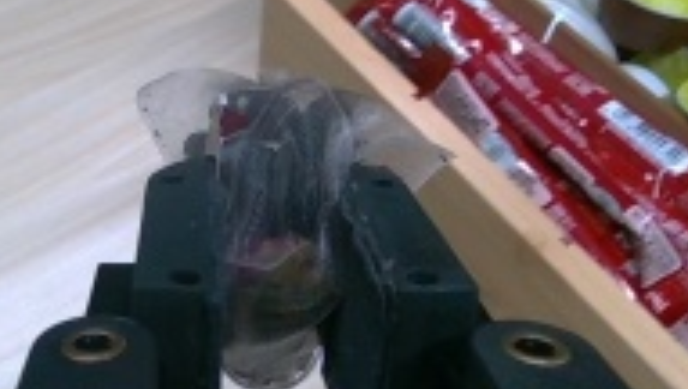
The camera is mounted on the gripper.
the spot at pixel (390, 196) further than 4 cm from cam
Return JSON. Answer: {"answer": true}
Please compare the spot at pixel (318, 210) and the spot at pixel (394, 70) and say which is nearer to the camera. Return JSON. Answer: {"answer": "spot at pixel (318, 210)"}
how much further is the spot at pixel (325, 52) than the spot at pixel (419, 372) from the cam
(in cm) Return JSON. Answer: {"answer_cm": 22.2}
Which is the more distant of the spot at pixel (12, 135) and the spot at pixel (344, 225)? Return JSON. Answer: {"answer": "spot at pixel (12, 135)"}
